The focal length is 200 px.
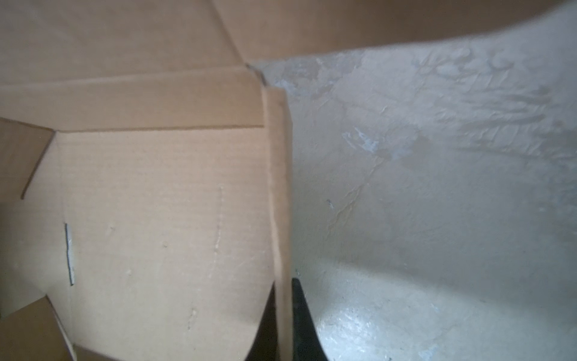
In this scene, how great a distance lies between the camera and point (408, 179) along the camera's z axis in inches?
5.27

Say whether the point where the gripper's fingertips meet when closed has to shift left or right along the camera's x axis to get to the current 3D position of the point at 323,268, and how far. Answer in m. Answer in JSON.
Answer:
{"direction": "right", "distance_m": 0.029}

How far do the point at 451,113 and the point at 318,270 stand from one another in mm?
131

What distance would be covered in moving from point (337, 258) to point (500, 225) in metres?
0.097

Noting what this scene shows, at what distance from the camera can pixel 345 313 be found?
14.0 cm

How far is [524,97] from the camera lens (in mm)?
119

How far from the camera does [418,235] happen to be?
0.429 feet

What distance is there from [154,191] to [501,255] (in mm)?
209

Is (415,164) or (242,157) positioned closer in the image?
(242,157)

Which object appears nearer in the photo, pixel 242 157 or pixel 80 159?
pixel 242 157

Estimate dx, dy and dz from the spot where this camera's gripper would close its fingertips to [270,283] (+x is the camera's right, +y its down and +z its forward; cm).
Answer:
(-0.7, 0.3, 1.7)

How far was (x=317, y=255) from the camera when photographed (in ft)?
0.483

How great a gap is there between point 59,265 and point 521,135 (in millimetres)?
310

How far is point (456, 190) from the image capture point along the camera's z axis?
0.414 feet

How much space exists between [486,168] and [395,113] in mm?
61

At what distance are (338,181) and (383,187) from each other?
3.0cm

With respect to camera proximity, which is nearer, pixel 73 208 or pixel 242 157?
pixel 242 157

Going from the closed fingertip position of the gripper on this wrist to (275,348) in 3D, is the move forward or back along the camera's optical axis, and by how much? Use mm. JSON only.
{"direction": "back", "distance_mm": 35}

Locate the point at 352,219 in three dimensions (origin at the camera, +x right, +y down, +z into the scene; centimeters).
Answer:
(4.7, 2.7, 14.2)

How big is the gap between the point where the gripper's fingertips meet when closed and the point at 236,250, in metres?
0.036

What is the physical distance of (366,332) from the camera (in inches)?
5.34

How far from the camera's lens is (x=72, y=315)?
0.141 m

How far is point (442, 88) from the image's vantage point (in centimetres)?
13.1

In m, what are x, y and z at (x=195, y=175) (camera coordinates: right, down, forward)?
(-0.052, -0.001, 0.117)

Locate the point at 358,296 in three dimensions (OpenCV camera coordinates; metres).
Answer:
(0.050, 0.075, 0.138)
